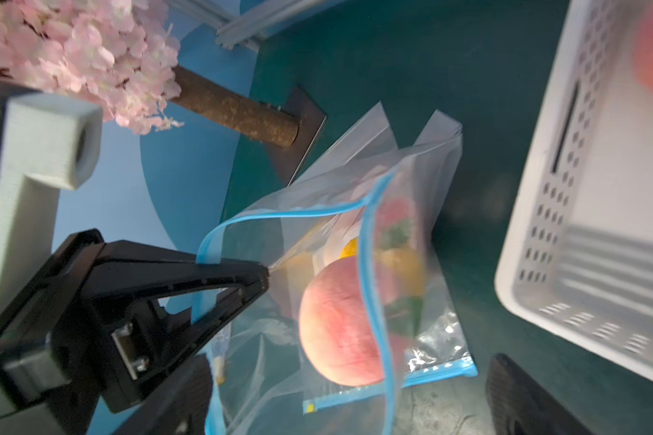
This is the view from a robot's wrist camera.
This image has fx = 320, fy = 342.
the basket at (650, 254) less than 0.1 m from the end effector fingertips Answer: No.
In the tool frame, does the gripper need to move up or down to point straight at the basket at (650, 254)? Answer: Down.
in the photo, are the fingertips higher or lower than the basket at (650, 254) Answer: Lower.
